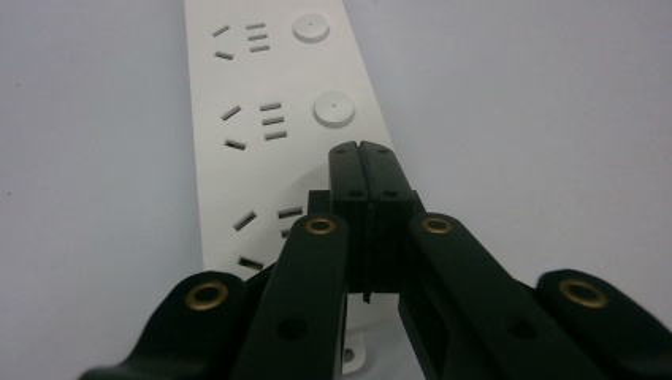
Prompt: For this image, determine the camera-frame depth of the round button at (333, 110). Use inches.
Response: 4.8 inches

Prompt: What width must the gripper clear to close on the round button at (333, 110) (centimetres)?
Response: 1.5 centimetres

